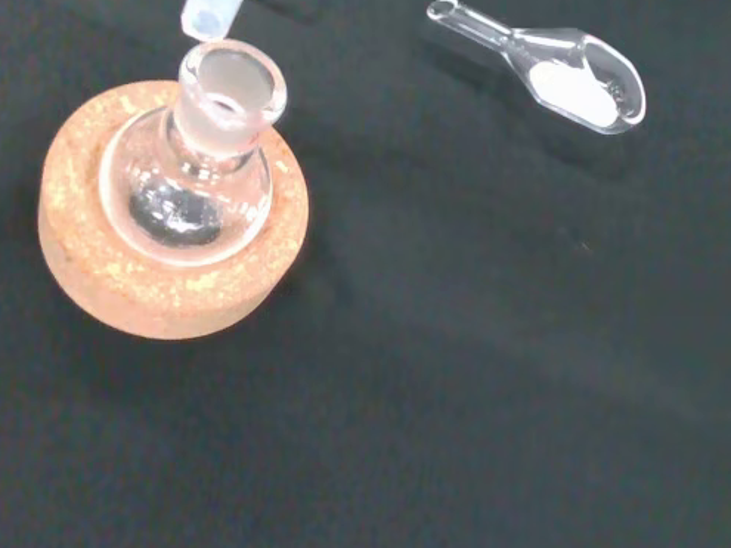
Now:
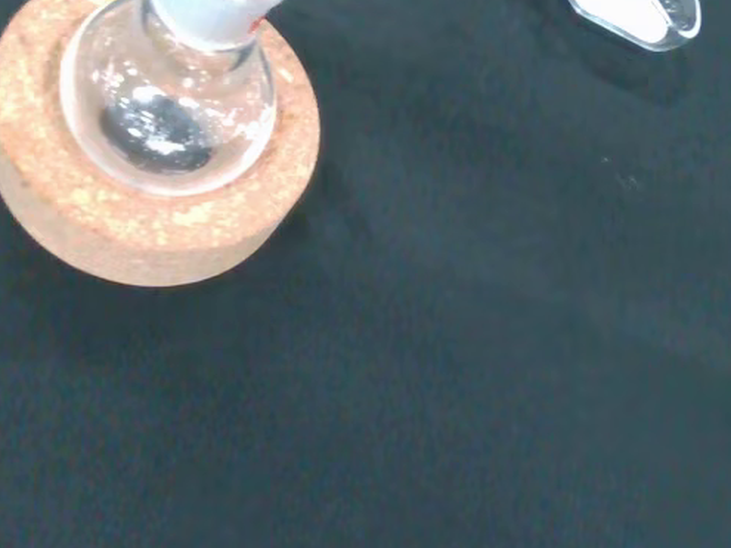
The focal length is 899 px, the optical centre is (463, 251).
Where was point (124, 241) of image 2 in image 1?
[147, 303]
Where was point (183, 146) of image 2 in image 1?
[196, 227]
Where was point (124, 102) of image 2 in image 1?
[150, 193]
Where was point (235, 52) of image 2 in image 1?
[238, 158]
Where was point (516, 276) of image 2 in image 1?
[478, 331]
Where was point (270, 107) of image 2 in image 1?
[267, 194]
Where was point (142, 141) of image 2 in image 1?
[163, 221]
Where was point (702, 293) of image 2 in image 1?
[645, 345]
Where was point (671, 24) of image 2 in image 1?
[619, 111]
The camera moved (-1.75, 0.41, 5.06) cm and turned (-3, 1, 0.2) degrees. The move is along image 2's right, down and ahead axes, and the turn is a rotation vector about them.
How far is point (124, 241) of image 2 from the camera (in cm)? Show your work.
In image 1: (147, 303)
Lens distortion: small
Without the rotation = (147, 303) rotated by (3, -1, -0.2) degrees = (130, 257)
Parallax in y = 257 - 241 = 16 px
Pixels from centre = 257 - 251 = 6 px
Depth = (focal length * move down - pixels from centre * move ahead) / parallax = (899 * 0.41 - 6 * 5.06) / 16 = (368.59 - 30.36) / 16 = 338.23 / 16 = 21.1 cm
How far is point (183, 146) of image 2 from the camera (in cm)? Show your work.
In image 1: (196, 227)
Lens distortion: small
Without the rotation = (196, 227) rotated by (3, -1, -0.2) degrees = (178, 180)
Parallax in y = 180 - 146 = 34 px
Pixels from centre = 180 - 251 = -71 px
Depth = (focal length * move down - pixels from centre * move ahead) / parallax = (899 * 0.41 - (-71) * 5.06) / 34 = (368.59 - (-359.26)) / 34 = 727.85 / 34 = 21.4 cm
